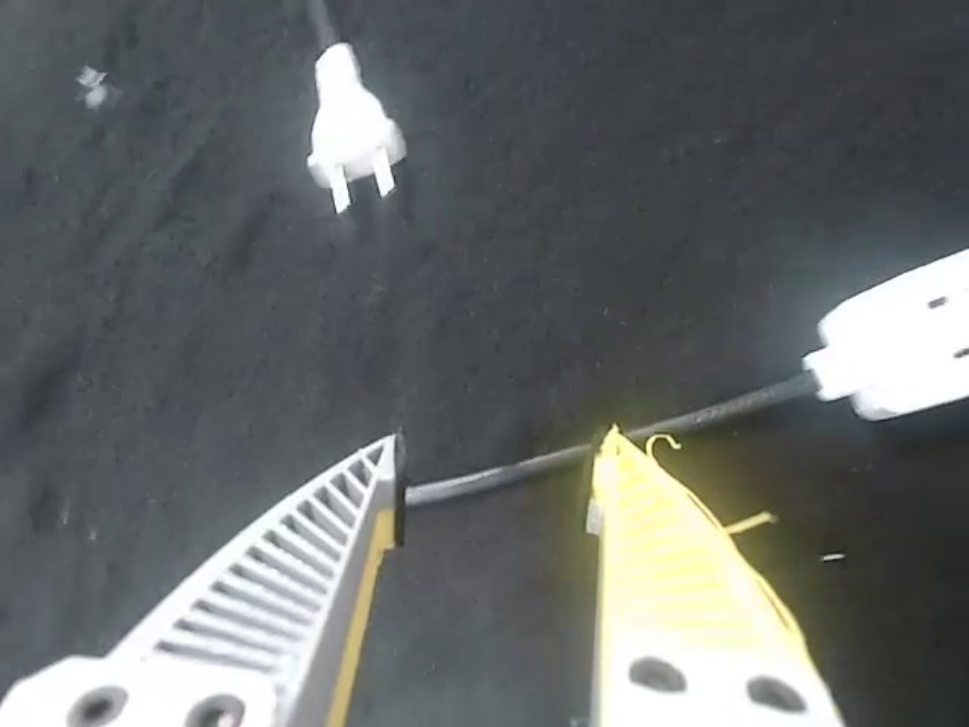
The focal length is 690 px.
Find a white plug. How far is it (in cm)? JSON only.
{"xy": [355, 143], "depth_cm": 19.2}
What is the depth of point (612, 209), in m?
0.185
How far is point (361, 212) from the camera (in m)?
0.199
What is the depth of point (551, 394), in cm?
17.7
